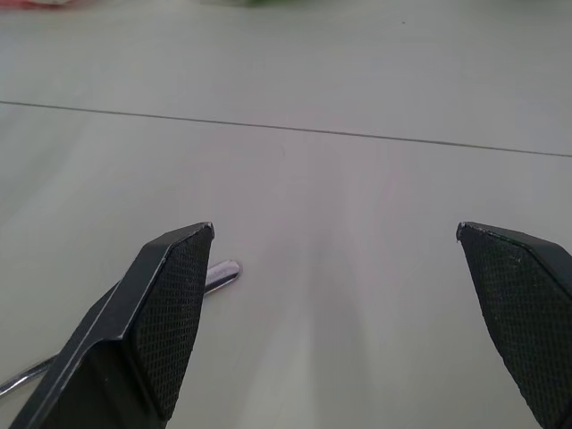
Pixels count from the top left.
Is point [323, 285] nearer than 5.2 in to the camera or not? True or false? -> False.
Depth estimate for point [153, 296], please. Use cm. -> 6.3
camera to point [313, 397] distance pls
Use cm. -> 13.9
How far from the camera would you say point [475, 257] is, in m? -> 0.093
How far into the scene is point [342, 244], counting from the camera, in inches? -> 7.4
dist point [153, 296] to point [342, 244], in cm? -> 13.5
